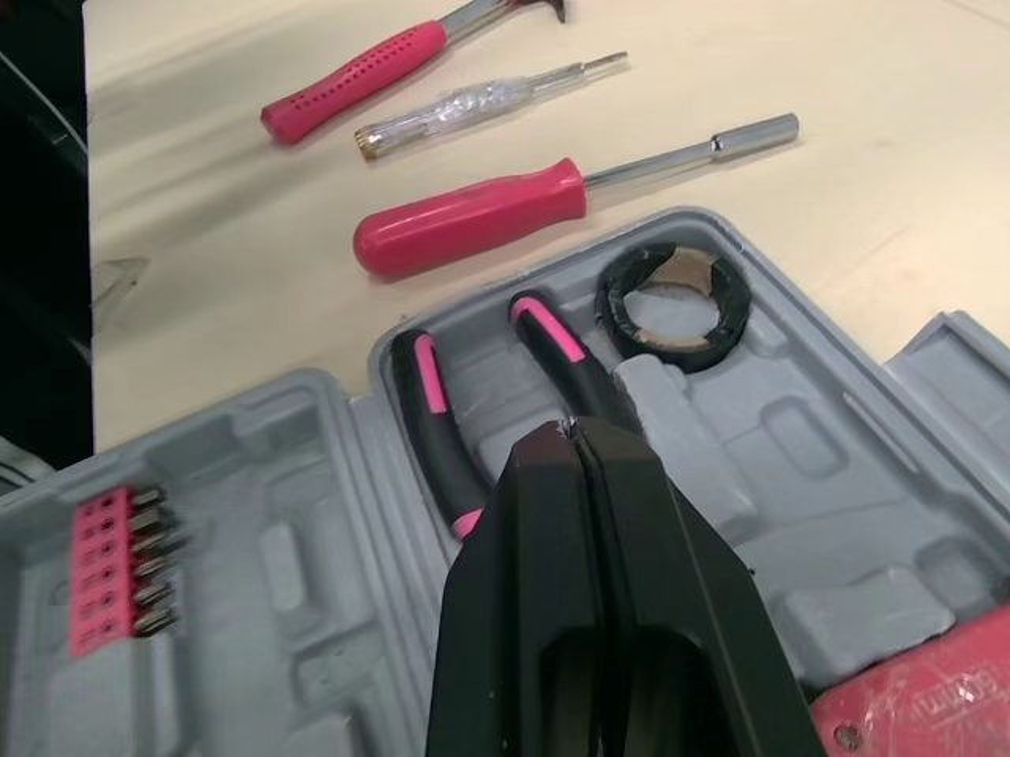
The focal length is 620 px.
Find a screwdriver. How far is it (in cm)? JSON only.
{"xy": [404, 240], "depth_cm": 23.1}
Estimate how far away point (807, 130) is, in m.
0.268
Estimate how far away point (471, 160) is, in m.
0.286
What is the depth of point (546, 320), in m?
0.190
